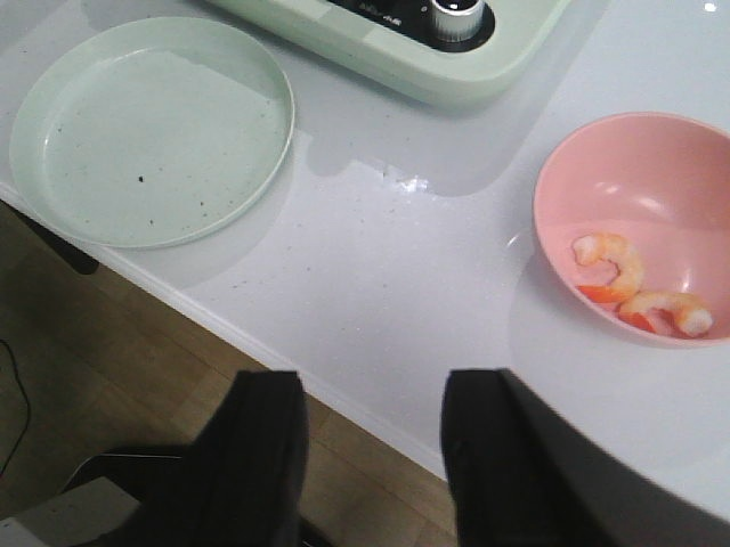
- nearer item, point 216,101 vs point 614,468: point 614,468
- camera proximity point 71,445 vs point 452,105: point 452,105
- point 345,519 depth (from camera): 102.6 centimeters
- point 646,400 depth (from camera): 31.2 centimeters
- camera-to-point 233,170 distance: 37.2 centimeters
